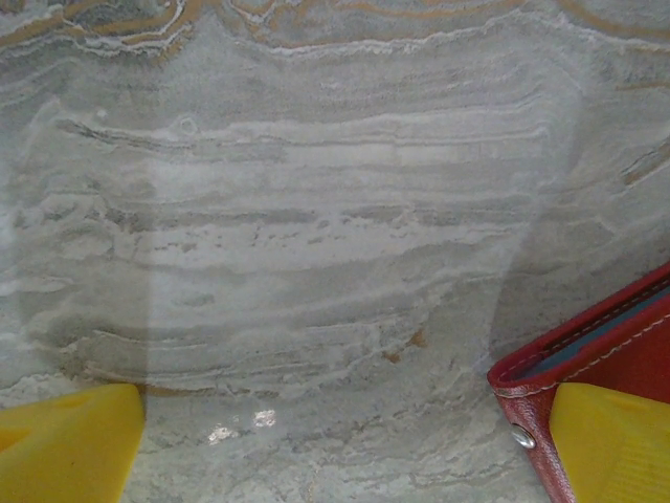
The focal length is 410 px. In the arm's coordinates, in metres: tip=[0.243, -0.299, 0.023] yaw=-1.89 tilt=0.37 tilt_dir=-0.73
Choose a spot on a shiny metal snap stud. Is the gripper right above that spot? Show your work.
Shiny metal snap stud: at (519, 434)
Going straight down, the gripper lands at: (340, 391)
Offset right in the picture ≈ 0.042 m
Offset up in the picture ≈ -0.009 m
Picture right, in the arm's axes = (cos(yaw), sin(yaw)) = (cos(-1.89), sin(-1.89)) = (-0.314, -0.949)
Picture up, in the arm's axes = (-sin(yaw), cos(yaw)) = (0.949, -0.314)
Move = offset right · picture right + offset up · picture up = 0.042 · (-0.314, -0.949) + (-0.009) · (0.949, -0.314) = (-0.022, -0.037) m
Target = tip + move = (0.243, -0.299) + (-0.022, -0.037) = (0.221, -0.336) m
Distance to move = √((-0.022)² + (-0.037)²) = 0.043 m
Lined up (within 0.02 m)? 0.043 ≥ 0.02, so no
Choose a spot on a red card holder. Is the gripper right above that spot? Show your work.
Red card holder: at (612, 346)
Going straight down, the gripper lands at: (340, 391)
Offset right in the picture ≈ 0.061 m
Offset up in the picture ≈ 0.014 m
Picture right, in the arm's axes = (cos(yaw), sin(yaw)) = (cos(-1.89), sin(-1.89)) = (-0.314, -0.949)
Picture up, in the arm's axes = (-sin(yaw), cos(yaw)) = (0.949, -0.314)
Move = offset right · picture right + offset up · picture up = 0.061 · (-0.314, -0.949) + 0.014 · (0.949, -0.314) = (-0.006, -0.062) m
Target = tip + move = (0.243, -0.299) + (-0.006, -0.062) = (0.237, -0.361) m
Distance to move = √((-0.006)² + (-0.062)²) = 0.062 m
Lined up (within 0.02 m)? 0.062 ≥ 0.02, so no
